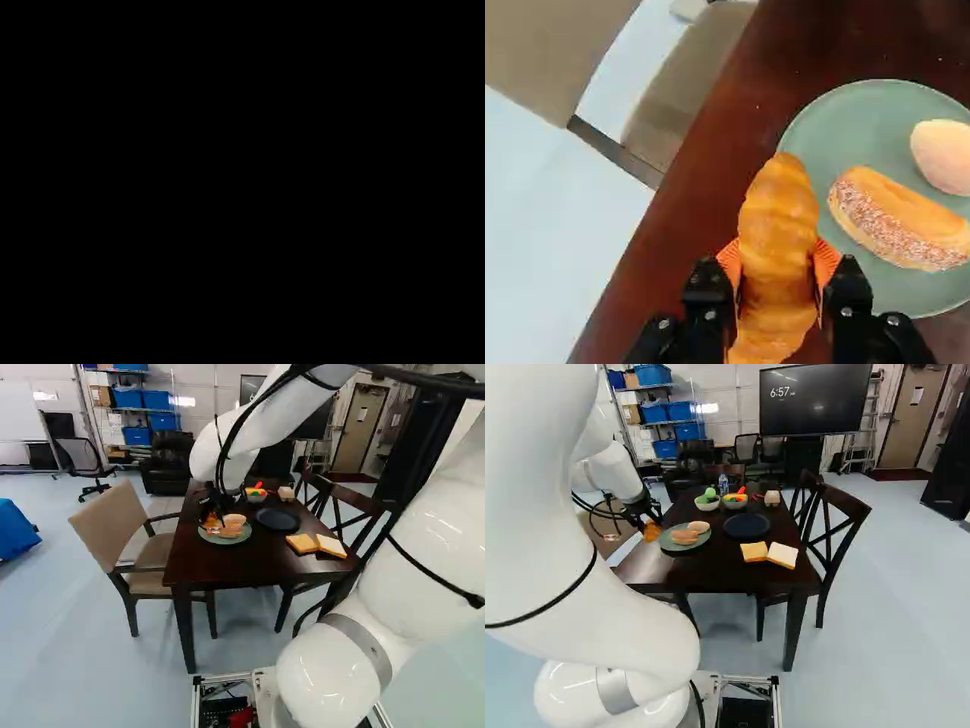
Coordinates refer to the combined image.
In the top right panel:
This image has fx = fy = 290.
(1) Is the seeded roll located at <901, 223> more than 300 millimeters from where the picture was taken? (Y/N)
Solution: N.
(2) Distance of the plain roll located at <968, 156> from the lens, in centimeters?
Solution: Its depth is about 24.1 centimeters.
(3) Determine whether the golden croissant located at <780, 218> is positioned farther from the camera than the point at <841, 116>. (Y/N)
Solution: N.
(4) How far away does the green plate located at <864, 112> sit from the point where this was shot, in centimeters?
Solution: Somewhere near 31.8 centimeters.
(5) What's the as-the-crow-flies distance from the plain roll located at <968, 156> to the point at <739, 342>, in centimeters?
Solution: They're about 26.2 centimeters apart.
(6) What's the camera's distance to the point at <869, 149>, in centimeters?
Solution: 31.1 centimeters or so.
